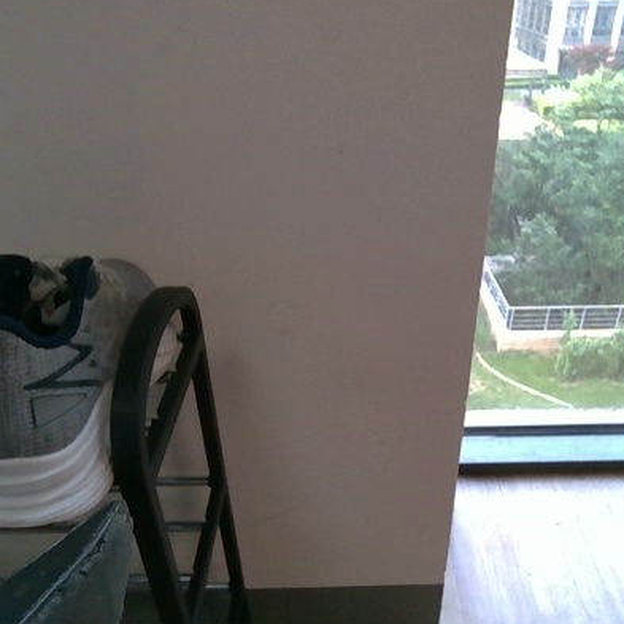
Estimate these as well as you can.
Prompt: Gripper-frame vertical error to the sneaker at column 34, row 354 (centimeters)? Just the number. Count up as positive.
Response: -6.9

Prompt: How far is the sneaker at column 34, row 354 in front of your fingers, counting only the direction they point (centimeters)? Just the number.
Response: 19.0

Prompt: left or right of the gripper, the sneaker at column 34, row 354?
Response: left

